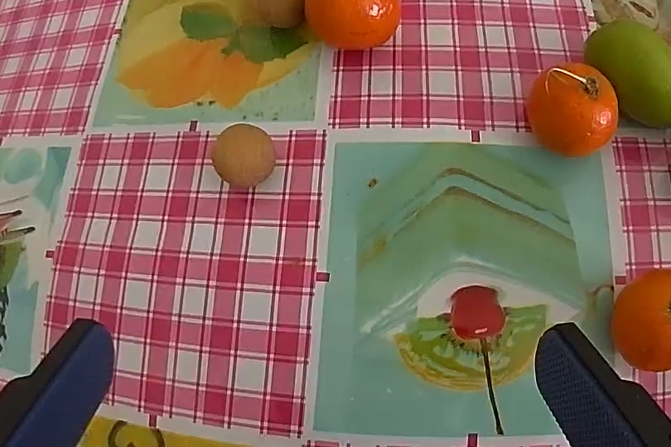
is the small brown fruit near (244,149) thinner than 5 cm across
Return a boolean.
True

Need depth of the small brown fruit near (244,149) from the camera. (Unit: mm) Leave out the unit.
197

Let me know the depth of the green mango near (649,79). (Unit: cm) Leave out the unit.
17.0

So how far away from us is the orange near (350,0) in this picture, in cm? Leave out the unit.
20.1

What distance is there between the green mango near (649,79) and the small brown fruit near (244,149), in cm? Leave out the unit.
16.6

